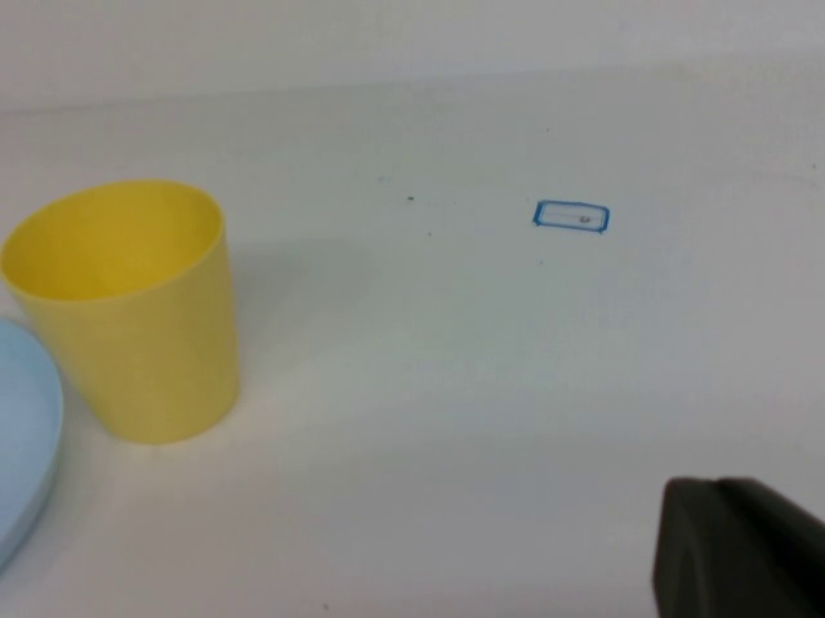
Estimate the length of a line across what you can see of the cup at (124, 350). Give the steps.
Physical size ~ 10.6 cm
Edge pixels: (105, 186), (135, 442)
Size in the image = sqrt((135 - 105)**2 + (442 - 186)**2) = 258 px
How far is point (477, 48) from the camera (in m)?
0.554
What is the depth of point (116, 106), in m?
0.553
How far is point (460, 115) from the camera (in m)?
0.519
